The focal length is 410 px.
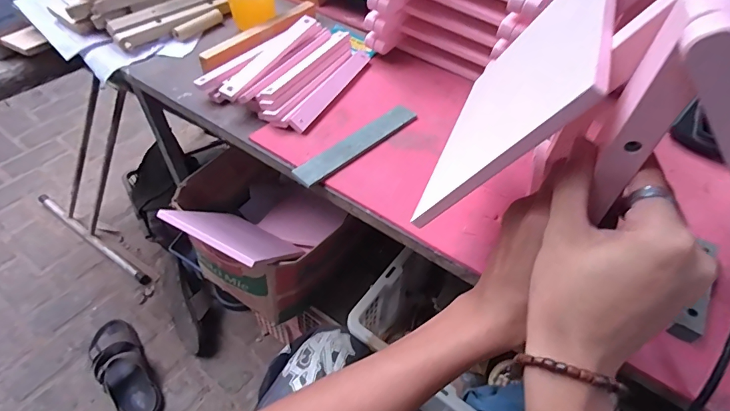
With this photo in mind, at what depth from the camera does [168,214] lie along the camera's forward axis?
1.869ft

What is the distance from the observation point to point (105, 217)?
1.24 metres

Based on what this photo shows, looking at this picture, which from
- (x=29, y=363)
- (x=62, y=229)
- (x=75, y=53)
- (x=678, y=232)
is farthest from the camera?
(x=62, y=229)

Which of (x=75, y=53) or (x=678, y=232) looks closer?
(x=678, y=232)

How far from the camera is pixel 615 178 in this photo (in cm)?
22.8

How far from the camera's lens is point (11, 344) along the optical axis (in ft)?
3.25

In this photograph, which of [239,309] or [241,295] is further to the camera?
[239,309]

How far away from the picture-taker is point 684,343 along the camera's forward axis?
33.9cm

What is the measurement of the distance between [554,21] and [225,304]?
98.7 cm

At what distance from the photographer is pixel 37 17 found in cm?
62.8

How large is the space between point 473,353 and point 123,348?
3.304 feet

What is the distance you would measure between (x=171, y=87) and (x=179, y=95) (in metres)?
0.02

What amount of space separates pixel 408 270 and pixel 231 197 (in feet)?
1.16

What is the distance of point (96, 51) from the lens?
0.57m

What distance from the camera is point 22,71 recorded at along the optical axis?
2.154 ft

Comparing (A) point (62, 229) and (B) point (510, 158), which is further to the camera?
(A) point (62, 229)

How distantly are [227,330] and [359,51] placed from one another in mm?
790

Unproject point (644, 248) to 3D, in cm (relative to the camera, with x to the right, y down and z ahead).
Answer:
(13.4, 2.1, 19.7)

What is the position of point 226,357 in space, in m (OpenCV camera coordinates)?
(-0.348, 0.381, 1.036)

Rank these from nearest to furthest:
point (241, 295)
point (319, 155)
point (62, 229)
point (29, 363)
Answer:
point (319, 155), point (241, 295), point (29, 363), point (62, 229)

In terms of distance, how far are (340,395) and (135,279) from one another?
1.05m

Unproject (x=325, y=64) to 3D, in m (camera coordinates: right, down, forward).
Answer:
(-0.051, -0.185, 0.542)

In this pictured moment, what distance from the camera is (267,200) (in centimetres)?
84.0
